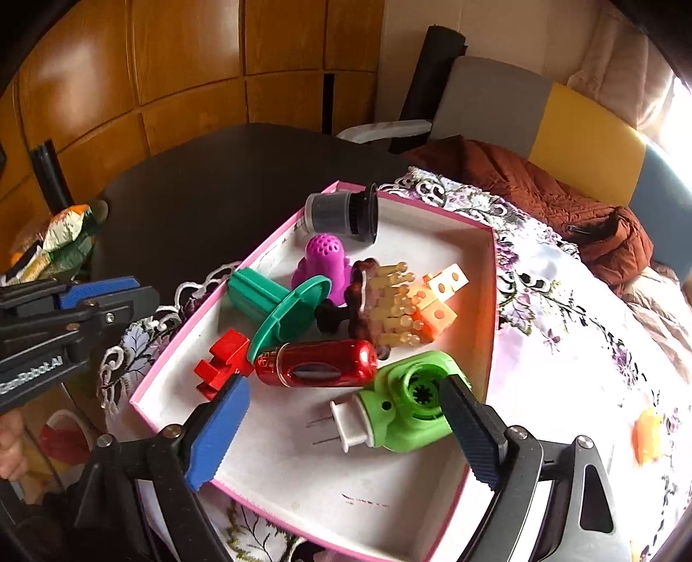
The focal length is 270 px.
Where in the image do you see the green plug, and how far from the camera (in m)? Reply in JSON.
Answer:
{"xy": [407, 411], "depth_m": 0.119}

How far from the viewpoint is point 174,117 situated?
558 mm

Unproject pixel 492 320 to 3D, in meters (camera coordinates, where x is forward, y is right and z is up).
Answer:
(0.166, 0.104, -0.012)

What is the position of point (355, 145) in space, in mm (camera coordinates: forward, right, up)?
(474, 23, 320)

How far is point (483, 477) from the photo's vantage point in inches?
2.49

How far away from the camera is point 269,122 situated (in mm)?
839

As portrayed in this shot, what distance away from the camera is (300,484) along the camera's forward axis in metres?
0.122

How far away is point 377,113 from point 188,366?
59.25 inches

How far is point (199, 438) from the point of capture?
6.7 cm

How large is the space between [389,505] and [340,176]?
15.63 inches

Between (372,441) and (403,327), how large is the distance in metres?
0.064

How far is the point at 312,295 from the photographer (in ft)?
0.561

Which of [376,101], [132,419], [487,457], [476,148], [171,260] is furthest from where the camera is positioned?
[376,101]

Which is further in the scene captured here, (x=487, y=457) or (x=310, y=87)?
(x=310, y=87)

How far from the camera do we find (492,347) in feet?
0.491

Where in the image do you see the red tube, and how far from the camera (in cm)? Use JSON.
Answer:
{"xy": [316, 363], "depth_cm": 13.3}

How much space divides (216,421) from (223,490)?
5.1 centimetres

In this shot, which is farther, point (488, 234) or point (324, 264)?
point (488, 234)

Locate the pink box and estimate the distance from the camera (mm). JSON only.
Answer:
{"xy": [491, 303], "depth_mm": 180}

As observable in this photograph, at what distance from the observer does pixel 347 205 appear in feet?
0.732
